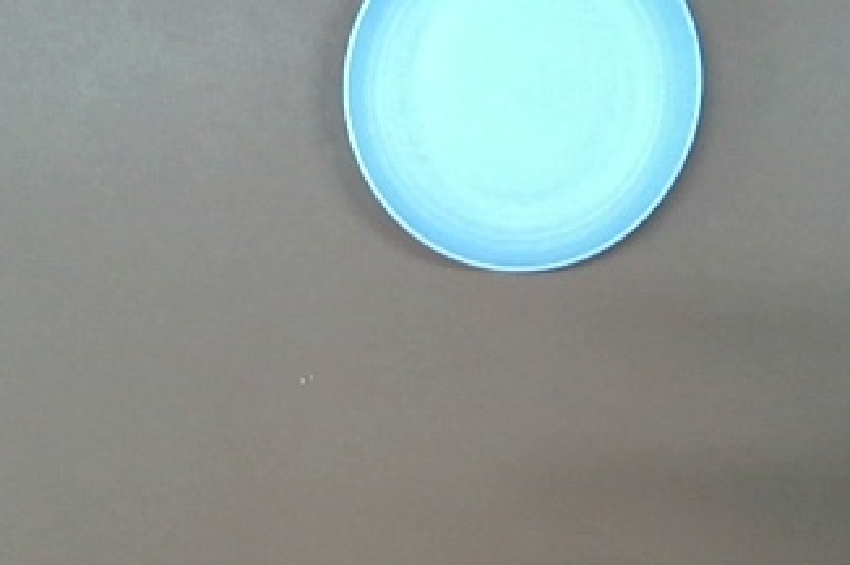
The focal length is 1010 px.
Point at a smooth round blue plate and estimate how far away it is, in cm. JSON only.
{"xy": [527, 87], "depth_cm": 57.5}
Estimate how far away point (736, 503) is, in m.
0.65
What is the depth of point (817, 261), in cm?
60.3
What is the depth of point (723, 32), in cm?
57.1
